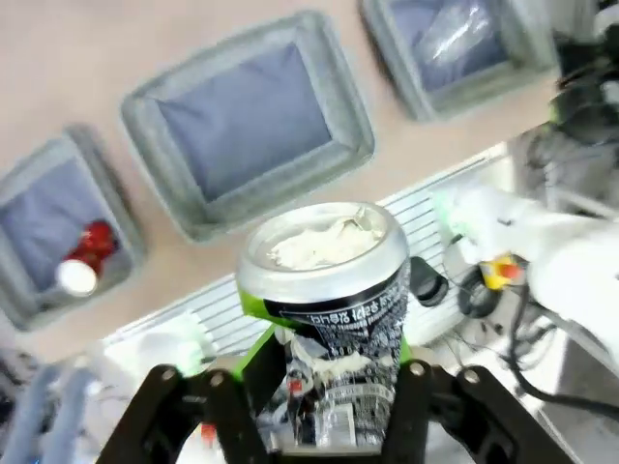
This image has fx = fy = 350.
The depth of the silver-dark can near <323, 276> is 96 millimeters.
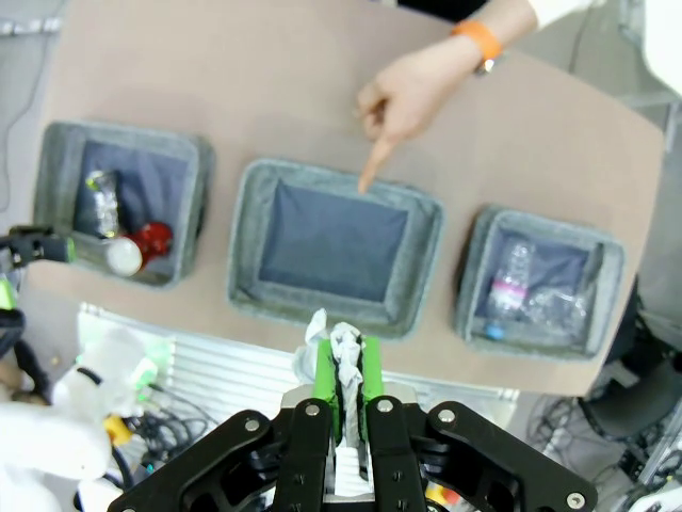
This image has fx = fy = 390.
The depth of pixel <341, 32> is 529 millimeters.
